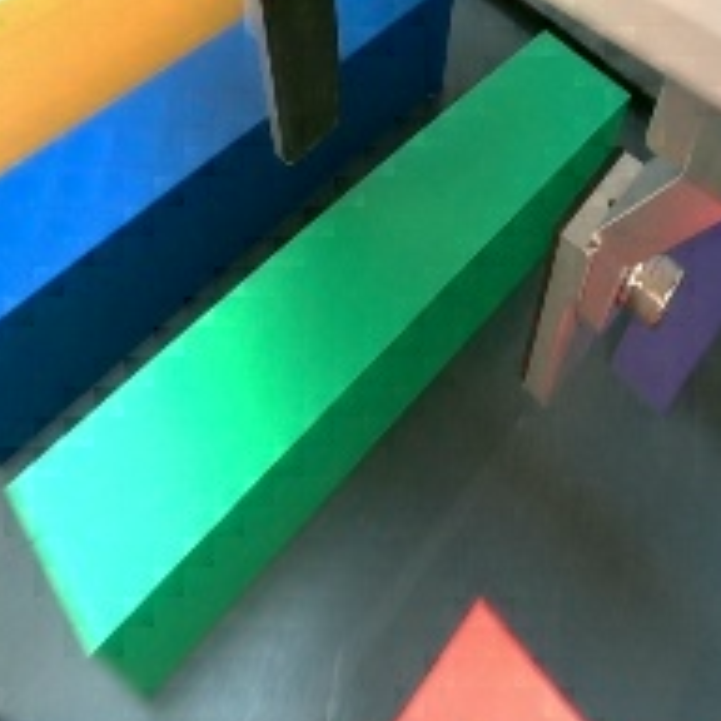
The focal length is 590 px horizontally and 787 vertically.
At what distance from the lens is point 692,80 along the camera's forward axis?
0.06m

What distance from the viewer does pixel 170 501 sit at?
13.0cm

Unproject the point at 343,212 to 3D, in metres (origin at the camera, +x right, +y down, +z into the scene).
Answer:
(-0.005, -0.032, 0.167)

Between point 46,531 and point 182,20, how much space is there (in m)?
0.16

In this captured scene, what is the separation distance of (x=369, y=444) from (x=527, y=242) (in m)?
0.07

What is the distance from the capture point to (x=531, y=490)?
6.79 inches

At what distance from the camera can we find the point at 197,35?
0.23 metres

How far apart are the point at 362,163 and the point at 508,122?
2.49 inches

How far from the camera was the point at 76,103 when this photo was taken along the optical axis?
8.38 inches

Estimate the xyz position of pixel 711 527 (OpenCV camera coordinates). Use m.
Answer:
(0.104, 0.037, 0.168)

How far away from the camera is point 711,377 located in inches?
7.51

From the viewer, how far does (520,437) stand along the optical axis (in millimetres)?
180

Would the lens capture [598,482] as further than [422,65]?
No

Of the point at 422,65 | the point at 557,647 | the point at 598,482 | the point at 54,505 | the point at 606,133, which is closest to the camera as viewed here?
the point at 54,505

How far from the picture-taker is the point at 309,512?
16.6cm

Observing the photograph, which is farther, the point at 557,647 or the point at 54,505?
the point at 557,647

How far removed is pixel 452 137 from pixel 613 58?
0.373 ft

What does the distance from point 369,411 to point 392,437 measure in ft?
0.07

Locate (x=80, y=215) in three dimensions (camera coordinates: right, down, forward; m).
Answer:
(-0.077, -0.030, 0.164)

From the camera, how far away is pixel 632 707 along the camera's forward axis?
147 mm

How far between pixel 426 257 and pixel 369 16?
0.09 m

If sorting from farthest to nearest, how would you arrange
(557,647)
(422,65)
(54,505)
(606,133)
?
(422,65) > (606,133) > (557,647) > (54,505)

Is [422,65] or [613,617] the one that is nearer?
[613,617]
